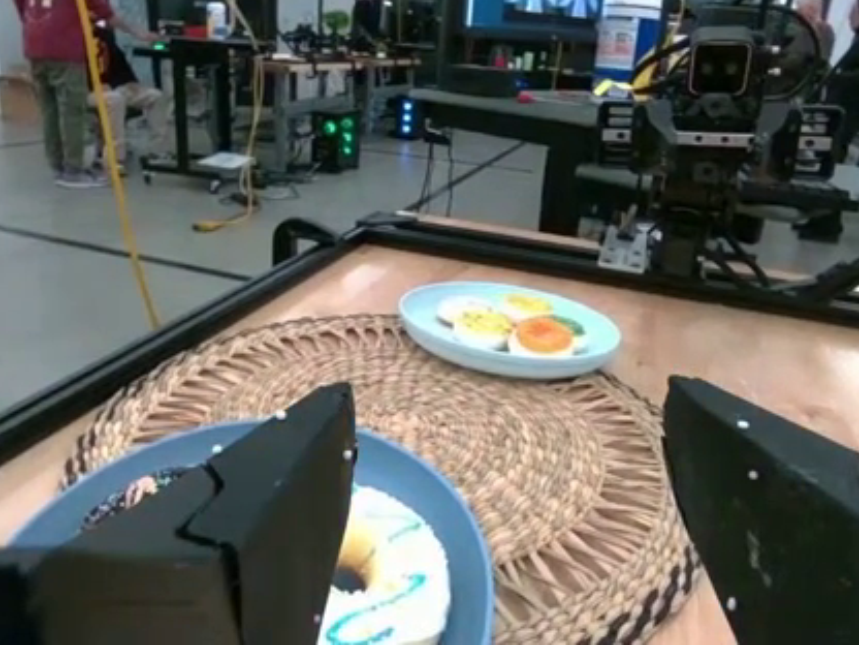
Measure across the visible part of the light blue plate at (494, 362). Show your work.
Physical span ≈ 17.7 cm
Edges: (401, 309), (613, 352)
Span in pixels = √((613 - 401)² + (352 - 309)²) = 216 px
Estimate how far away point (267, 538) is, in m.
0.067
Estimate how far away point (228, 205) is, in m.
3.882
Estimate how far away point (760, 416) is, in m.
0.088
